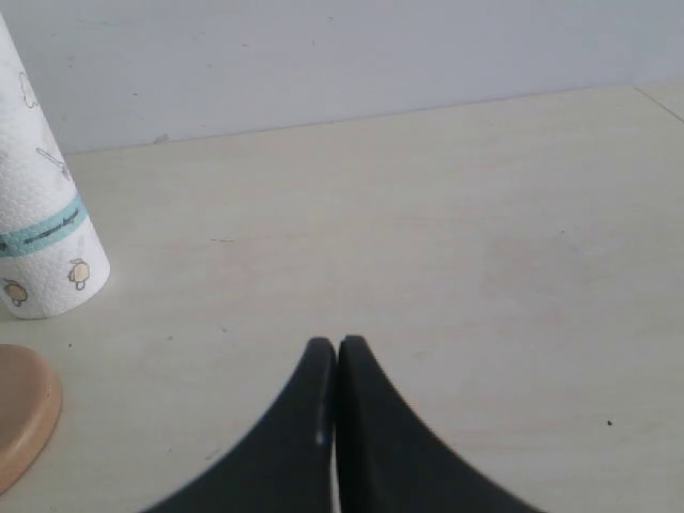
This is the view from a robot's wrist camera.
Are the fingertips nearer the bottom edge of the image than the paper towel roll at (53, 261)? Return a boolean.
true
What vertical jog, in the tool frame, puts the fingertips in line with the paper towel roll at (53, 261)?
down: 86 millimetres
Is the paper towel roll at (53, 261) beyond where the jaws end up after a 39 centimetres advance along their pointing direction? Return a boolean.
false
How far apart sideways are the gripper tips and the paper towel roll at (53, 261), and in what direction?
left: 212 millimetres
